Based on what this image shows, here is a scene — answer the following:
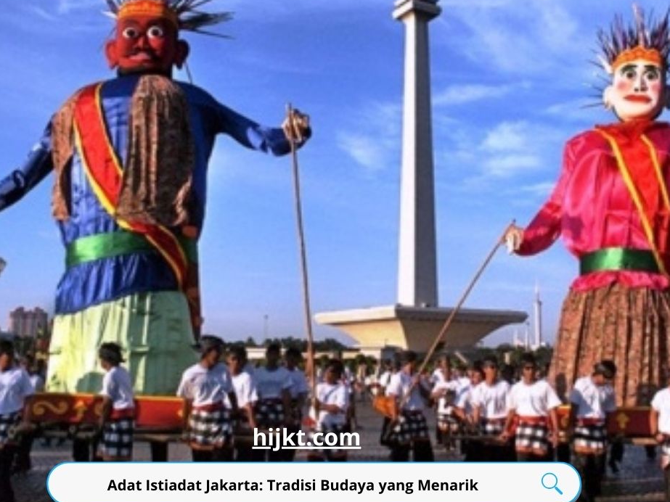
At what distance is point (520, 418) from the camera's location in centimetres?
886

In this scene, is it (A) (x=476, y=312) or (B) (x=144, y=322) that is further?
(A) (x=476, y=312)

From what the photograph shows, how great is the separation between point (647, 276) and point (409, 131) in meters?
26.8

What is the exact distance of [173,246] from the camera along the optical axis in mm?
9493

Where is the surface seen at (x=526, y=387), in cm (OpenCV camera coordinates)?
(180, 129, 895)

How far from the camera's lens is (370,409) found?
25550mm

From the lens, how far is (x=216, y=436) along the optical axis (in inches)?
304

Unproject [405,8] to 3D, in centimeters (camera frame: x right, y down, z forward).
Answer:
(268, -926, 3620)

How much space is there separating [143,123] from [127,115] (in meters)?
0.21

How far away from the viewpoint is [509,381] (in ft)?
35.5

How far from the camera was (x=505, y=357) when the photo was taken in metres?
27.1

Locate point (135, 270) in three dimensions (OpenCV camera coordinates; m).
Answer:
(-1.95, 0.19, 9.27)

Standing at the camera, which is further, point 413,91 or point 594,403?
point 413,91

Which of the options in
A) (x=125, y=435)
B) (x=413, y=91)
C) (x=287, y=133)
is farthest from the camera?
(x=413, y=91)

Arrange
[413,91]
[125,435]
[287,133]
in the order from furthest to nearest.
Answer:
[413,91]
[287,133]
[125,435]

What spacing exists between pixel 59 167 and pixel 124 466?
192 inches

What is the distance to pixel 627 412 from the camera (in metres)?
8.80

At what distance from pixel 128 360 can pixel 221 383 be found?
160 centimetres

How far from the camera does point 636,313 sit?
9.43m

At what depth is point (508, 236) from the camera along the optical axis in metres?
10.2

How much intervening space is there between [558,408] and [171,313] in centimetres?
379

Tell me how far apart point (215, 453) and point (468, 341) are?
103ft
